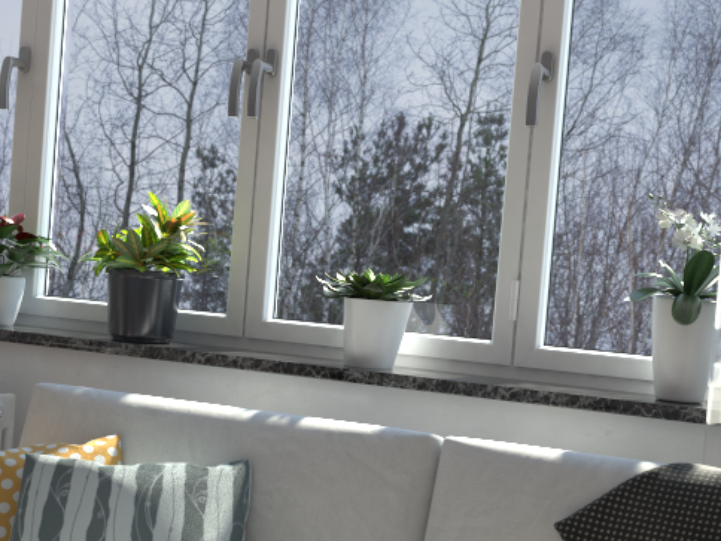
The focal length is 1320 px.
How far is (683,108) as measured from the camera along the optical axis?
2992mm

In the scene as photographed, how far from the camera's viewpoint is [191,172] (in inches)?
143

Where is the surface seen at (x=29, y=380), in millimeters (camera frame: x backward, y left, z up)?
(-3547, 856, -290)

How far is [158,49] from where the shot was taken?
3.71 meters

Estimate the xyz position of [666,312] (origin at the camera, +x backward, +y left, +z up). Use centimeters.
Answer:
(-277, -65, -9)

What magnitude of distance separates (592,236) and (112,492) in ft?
4.06

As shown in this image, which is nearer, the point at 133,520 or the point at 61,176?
the point at 133,520

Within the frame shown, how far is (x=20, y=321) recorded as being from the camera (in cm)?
387

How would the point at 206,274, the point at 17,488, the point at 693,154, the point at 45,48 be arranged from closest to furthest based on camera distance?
the point at 17,488 → the point at 693,154 → the point at 206,274 → the point at 45,48

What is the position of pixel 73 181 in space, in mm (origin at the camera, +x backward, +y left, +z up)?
(-3833, 795, 246)

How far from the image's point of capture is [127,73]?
376 centimetres

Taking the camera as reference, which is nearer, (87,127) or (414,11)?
(414,11)

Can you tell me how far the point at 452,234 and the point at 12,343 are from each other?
1207 mm

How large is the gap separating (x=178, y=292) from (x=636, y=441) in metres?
1.30

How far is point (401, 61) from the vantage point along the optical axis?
132 inches

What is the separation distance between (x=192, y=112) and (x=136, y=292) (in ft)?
1.82

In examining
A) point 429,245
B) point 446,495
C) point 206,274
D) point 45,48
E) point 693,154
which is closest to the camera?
point 446,495

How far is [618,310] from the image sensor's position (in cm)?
304

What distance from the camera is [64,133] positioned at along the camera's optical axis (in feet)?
12.6

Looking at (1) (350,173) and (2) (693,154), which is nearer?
(2) (693,154)

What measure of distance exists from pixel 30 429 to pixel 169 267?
1.91 ft

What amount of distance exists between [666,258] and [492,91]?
0.60 metres

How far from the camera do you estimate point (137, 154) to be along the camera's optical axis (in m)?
3.73
